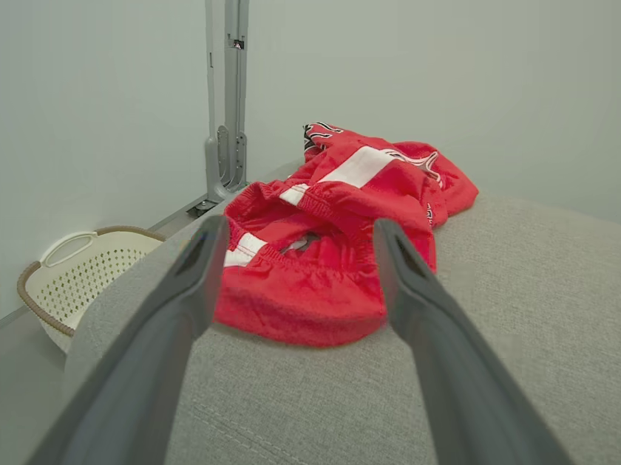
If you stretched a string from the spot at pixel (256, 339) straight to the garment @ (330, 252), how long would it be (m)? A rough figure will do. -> ~0.10 m.
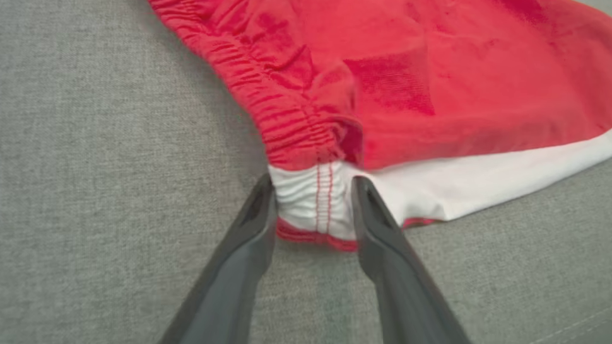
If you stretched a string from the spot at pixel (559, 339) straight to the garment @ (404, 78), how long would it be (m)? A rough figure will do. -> ~0.14 m.
